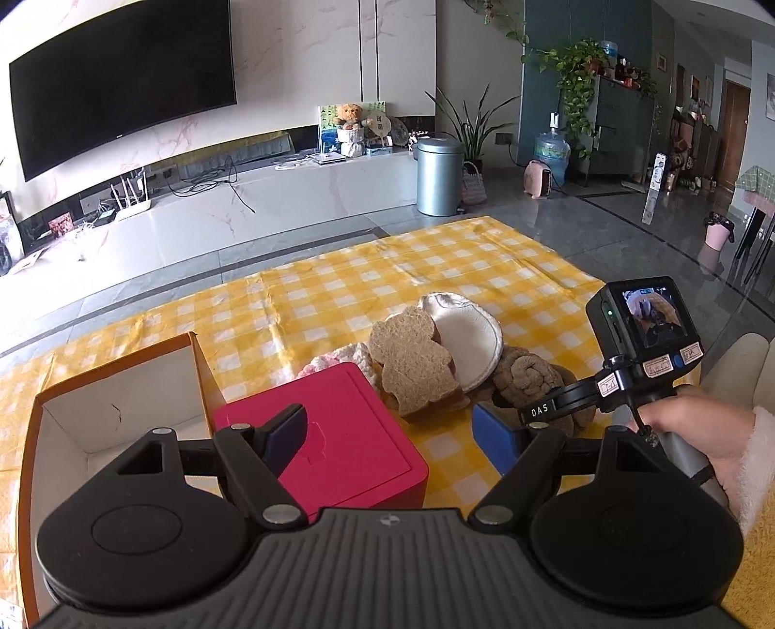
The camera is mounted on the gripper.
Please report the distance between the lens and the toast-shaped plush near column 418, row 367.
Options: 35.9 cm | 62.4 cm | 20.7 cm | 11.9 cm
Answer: 35.9 cm
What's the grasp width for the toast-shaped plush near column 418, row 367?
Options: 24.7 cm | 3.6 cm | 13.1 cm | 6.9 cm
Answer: 6.9 cm
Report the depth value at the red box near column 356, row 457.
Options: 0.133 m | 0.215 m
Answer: 0.215 m
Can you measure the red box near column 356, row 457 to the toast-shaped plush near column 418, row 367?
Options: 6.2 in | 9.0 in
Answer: 6.2 in
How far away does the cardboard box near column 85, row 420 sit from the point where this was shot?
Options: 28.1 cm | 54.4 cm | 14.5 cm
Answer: 28.1 cm
